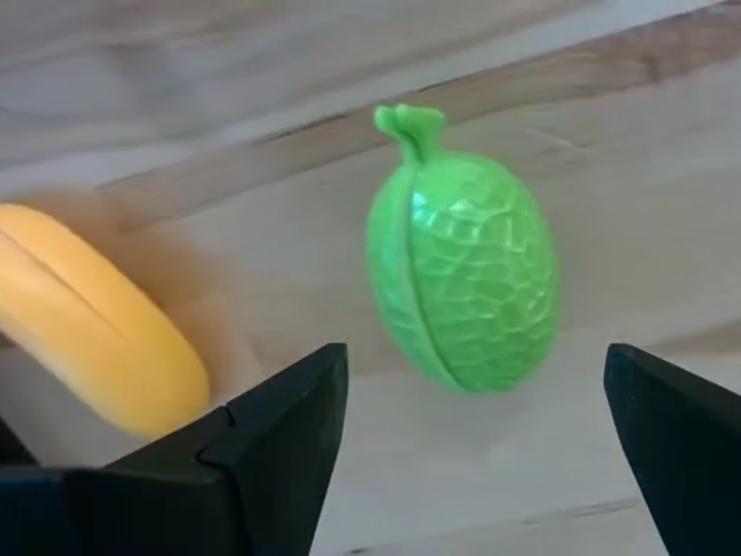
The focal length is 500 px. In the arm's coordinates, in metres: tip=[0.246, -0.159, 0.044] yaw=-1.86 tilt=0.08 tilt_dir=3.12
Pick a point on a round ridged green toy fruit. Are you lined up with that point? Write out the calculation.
Round ridged green toy fruit: pixel (460, 255)
Spot straight below the gripper: (479, 317)
Gap right in the picture ≈ -0.005 m
Gap up in the picture ≈ 0.016 m
Picture right, in the arm's axes = (cos(yaw), sin(yaw)) = (cos(-1.86), sin(-1.86)) = (-0.285, -0.958)
Picture up, in the arm's axes = (-sin(yaw), cos(yaw)) = (0.958, -0.285)
Move = gap right * picture right + gap up * picture up = -0.005 * (-0.285, -0.958) + 0.016 * (0.958, -0.285) = (0.017, 0.000) m
Target = tip + move = (0.246, -0.159) + (0.017, 0.000) = (0.263, -0.159) m
Distance to move = sqrt(0.017^2 + 0.000^2) = 0.017 m
Lined up (within 0.02 m)? 0.017 < 0.02, so yes
